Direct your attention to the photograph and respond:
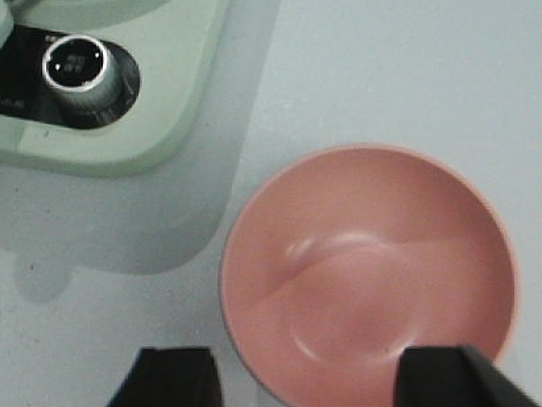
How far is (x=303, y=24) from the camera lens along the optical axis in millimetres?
413

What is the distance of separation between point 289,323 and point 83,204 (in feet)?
0.460

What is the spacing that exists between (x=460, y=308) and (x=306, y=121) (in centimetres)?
14.2

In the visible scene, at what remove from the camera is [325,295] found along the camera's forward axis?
0.339 meters

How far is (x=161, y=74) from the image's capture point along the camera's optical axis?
13.24 inches

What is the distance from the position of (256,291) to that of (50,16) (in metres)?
0.181

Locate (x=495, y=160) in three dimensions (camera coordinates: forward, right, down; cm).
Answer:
(37.6, 13.1, -2.5)

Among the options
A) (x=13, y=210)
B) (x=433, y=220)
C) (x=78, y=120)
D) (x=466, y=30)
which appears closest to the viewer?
(x=78, y=120)

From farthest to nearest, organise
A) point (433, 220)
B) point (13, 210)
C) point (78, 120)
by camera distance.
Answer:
point (13, 210)
point (433, 220)
point (78, 120)

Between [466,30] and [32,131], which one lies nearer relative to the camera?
[32,131]

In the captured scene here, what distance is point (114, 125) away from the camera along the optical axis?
327 mm

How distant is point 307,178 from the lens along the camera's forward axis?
0.324 m

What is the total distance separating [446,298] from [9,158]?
0.236m

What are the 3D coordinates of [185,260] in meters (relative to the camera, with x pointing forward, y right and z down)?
(0.364, -0.048, 0.032)

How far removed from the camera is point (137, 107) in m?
0.330

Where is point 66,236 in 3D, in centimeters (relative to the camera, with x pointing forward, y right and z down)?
(37.1, -11.5, 1.9)

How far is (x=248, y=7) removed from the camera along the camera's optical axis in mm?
420

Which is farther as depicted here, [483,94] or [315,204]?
[483,94]

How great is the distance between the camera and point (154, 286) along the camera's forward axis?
0.360 meters

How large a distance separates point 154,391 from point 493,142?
12.86 inches

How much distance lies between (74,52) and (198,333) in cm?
15.6

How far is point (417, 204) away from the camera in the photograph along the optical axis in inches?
13.78

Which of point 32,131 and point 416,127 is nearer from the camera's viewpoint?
point 32,131
